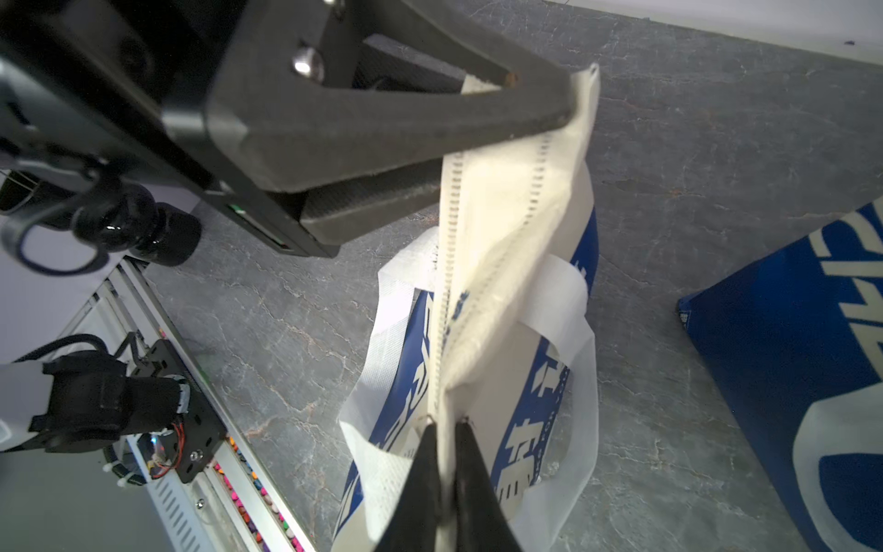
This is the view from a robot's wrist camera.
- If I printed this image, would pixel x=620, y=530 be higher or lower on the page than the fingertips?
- In the image, pixel x=620, y=530 appears lower than the fingertips.
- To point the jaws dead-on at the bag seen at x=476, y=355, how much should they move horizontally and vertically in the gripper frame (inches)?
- Lining the jaws up with the bag seen at x=476, y=355 requires a translation of 0.3 inches to the right and 1.3 inches up.
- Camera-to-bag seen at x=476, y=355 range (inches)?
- Looking through the camera, the bag seen at x=476, y=355 is about 3.2 inches away.
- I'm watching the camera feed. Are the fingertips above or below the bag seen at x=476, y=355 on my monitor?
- In the photo, the fingertips are below the bag seen at x=476, y=355.
